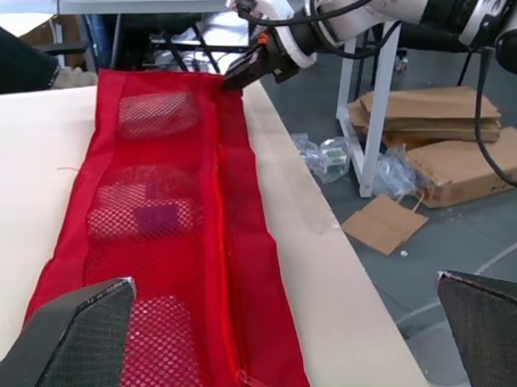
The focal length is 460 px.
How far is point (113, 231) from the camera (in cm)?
35.2
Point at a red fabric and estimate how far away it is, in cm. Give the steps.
Pixel: (166, 211)
Edge pixels: (41, 273), (264, 221)
Size in pixels = sqrt((264 - 41)**2 + (273 - 221)**2) = 229 px
Actual size ~ 17.2 cm
Depth = focal length * actual size / size in pixels = 460 * 17.2 / 229 = 34.6 cm
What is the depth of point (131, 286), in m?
0.103
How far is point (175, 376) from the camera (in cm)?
26.2
